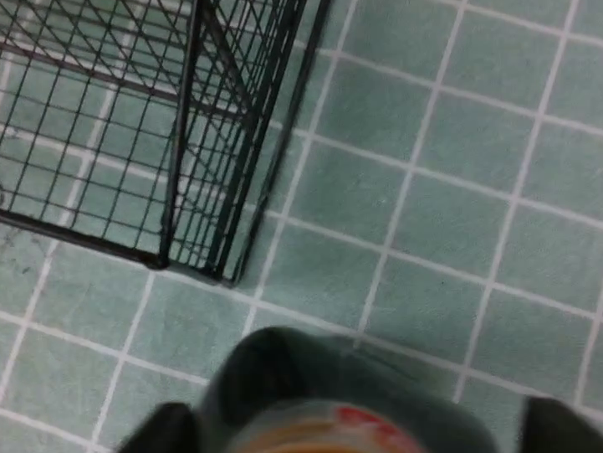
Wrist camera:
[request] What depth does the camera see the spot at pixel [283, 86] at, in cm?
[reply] Depth: 35.4 centimeters.
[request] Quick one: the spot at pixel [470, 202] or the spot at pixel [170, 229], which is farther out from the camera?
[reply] The spot at pixel [470, 202], I'd say.
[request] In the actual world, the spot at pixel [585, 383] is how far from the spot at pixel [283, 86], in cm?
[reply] Close to 18.9 centimeters.
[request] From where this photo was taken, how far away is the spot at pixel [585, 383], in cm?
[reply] The camera is 32.2 centimeters from the spot at pixel [585, 383].
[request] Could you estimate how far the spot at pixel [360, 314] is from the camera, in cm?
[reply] Around 33.5 centimeters.
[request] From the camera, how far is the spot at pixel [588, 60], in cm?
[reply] About 34.6 centimeters from the camera.
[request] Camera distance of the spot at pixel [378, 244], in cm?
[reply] It's about 33.9 centimeters away.
